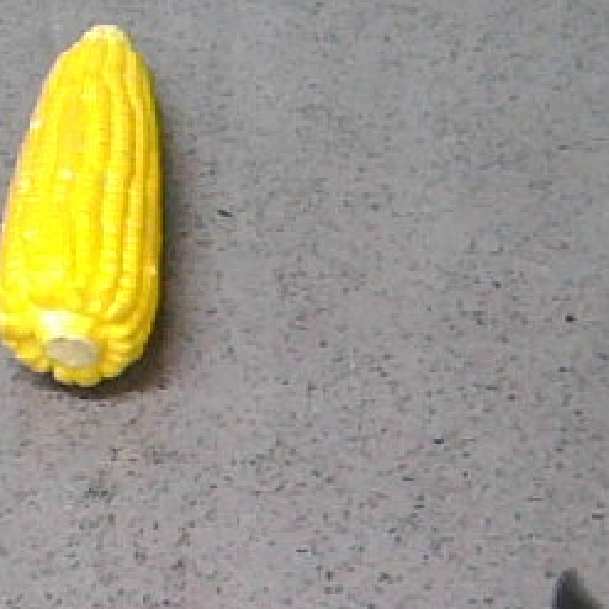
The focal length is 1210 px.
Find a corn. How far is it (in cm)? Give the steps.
Location: (75, 287)
Edge pixels: (10, 190), (158, 217)
Size in pixels = sqrt((158 - 10)**2 + (217 - 190)**2) = 150 px
Actual size ~ 4.8 cm
Depth = focal length * actual size / size in pixels = 1210 * 4.8 / 150 = 38.7 cm
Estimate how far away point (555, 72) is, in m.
0.51
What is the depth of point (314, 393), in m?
0.39
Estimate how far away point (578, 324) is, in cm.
40.4
